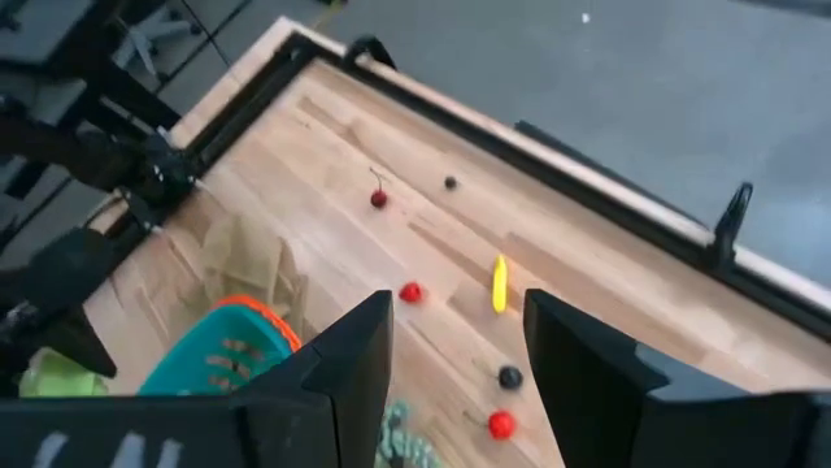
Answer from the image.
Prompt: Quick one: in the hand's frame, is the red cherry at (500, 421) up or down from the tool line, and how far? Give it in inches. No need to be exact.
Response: Down: 10 inches.

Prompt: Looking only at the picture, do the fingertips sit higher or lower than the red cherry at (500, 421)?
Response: Higher.

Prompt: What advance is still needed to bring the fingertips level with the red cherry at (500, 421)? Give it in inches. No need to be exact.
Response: 9 inches.

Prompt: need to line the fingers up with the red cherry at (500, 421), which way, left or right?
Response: Right.

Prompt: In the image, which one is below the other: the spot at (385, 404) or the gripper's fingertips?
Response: The spot at (385, 404).

